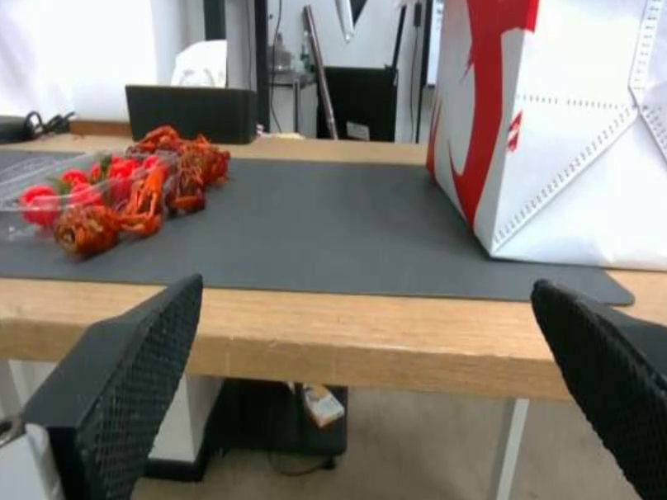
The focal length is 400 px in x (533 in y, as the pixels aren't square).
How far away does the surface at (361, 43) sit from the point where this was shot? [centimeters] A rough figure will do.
about 271 cm
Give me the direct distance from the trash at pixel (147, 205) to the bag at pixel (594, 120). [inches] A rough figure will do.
about 15 in
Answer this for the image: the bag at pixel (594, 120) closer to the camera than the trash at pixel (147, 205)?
yes
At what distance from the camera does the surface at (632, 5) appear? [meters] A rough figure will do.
about 0.28 m
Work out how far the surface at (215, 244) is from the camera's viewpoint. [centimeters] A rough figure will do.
about 35 cm
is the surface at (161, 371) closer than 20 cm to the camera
yes
